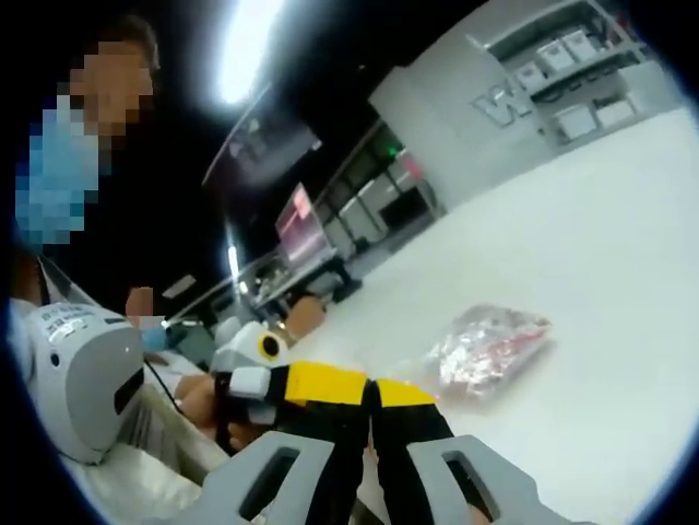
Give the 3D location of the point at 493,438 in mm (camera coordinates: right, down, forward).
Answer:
(64, 83, 79)

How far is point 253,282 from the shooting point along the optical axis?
14.609 ft

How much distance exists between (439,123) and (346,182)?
2203 mm

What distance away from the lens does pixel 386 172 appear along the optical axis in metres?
3.599

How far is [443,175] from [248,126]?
103.49 inches

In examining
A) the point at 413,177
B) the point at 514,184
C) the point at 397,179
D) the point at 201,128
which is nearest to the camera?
the point at 514,184

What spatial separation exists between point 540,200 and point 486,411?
1.468 ft

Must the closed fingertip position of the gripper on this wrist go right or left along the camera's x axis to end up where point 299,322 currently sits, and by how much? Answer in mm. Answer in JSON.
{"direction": "left", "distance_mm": 162}

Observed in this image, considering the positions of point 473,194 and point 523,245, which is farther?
point 473,194

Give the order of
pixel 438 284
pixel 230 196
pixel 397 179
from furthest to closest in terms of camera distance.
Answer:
pixel 397 179 > pixel 230 196 > pixel 438 284

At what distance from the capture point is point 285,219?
0.861 metres

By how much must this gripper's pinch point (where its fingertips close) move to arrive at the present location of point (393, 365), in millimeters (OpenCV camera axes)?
(16, 34, 78)

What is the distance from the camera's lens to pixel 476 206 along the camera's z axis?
0.804 metres

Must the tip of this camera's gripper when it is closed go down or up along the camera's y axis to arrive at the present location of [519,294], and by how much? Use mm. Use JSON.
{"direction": "up", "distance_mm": 34}

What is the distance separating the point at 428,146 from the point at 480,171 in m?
0.746

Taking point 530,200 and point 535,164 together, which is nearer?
point 530,200

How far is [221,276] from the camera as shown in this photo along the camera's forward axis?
421.2cm

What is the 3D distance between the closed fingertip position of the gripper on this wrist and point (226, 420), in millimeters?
146

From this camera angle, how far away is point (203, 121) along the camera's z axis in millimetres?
1705

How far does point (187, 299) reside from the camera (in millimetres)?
3773

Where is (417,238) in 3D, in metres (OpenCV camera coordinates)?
(0.228, -0.137, 0.965)

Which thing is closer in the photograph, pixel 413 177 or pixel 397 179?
pixel 413 177

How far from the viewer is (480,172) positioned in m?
2.413

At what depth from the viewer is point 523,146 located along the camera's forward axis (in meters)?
1.928

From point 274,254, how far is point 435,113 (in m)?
3.959

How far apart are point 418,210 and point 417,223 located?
428mm

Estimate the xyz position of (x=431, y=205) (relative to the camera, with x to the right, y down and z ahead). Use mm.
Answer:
(903, -883, 2915)
